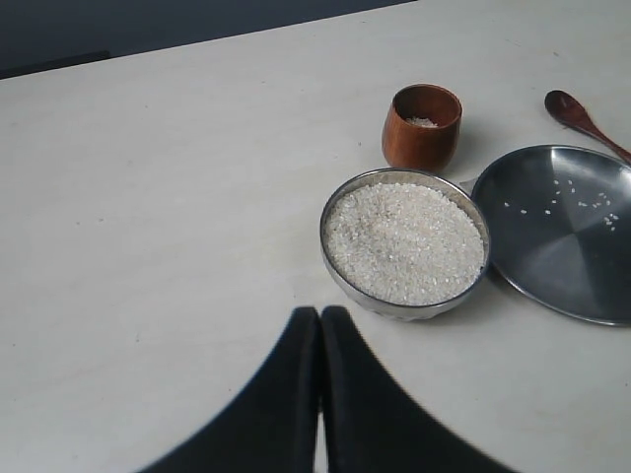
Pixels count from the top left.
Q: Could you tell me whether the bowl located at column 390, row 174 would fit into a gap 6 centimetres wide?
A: No
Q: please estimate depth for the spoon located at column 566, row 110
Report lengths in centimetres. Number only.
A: 57
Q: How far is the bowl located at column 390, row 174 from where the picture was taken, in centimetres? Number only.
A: 44
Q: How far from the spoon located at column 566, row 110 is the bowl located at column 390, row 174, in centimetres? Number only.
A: 27
